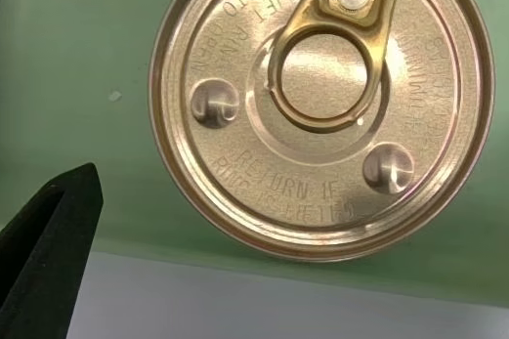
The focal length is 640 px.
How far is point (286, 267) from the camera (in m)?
0.16
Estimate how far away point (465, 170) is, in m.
0.12
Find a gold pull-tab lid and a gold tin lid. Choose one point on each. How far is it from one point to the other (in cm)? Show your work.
Gold pull-tab lid: at (345, 8), depth ~ 11.7 cm
Gold tin lid: at (323, 86), depth ~ 11.8 cm
Offset in the image plane ~ 1.5 cm
Depth offset = 11.8 - 11.7 = 0.1 cm
Straight-line distance = sqrt(offset in the image plane**2 + depth offset**2) = sqrt(1.5**2 + 0.1**2) = 1.5 cm
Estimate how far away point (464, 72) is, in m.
0.12
